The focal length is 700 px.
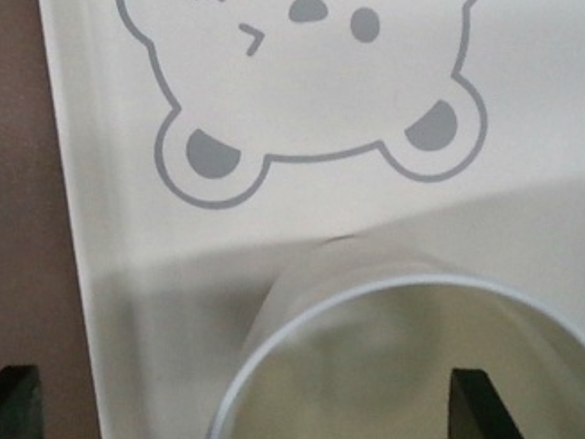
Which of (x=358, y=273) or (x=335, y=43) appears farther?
(x=335, y=43)

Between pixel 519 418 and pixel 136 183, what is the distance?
118mm

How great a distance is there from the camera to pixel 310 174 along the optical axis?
19.6cm

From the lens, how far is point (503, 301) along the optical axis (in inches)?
7.19

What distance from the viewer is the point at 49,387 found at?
206 millimetres

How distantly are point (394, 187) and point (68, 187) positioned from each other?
3.52 inches

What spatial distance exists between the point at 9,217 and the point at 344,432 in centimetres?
11.3

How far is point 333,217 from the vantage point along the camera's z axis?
0.20 metres

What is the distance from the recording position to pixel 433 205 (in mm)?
199

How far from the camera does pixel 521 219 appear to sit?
201mm

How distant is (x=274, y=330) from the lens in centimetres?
13.4

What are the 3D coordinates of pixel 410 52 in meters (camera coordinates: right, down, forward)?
(0.033, -0.047, 0.192)

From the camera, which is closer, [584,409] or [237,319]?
[584,409]

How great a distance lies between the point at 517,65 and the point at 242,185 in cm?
8.5

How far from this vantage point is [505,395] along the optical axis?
0.614 feet

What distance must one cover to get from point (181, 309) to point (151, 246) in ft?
0.07

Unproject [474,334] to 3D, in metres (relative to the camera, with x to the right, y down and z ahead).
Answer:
(0.050, 0.031, 0.196)

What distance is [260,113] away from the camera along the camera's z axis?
19.3cm

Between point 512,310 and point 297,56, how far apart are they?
0.09 metres

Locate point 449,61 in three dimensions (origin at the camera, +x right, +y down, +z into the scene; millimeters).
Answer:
(44, -45, 192)

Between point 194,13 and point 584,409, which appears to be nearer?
point 584,409
